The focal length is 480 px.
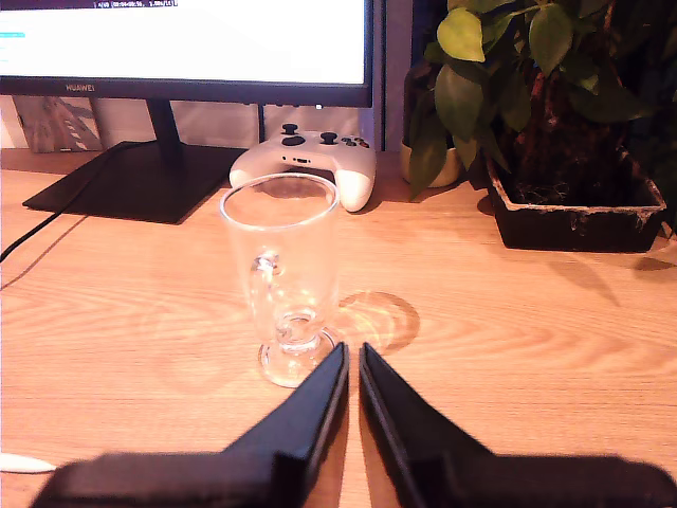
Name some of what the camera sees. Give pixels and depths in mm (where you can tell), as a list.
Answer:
- pen (22, 463): 252 mm
- potted plant (570, 201)

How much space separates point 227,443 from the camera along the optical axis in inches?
10.23

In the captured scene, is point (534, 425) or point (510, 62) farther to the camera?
point (510, 62)

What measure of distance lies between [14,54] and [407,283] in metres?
0.426

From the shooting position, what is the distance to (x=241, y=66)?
0.403 m

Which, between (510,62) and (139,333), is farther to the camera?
(510,62)

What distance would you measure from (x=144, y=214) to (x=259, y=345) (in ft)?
0.758

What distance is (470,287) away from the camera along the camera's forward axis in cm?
36.3

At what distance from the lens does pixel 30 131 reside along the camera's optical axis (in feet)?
2.094

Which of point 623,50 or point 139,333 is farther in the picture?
point 623,50

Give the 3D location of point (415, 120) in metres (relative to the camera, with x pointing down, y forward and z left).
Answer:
(-0.133, 0.476, -0.070)

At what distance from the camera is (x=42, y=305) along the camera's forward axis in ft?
1.209

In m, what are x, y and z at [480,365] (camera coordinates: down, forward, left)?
(0.069, 0.297, -0.084)

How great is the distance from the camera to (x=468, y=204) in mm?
474

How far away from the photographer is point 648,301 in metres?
0.341

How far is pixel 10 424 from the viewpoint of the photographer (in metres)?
0.277

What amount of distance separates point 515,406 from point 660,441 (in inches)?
2.82

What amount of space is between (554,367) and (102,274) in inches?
13.72
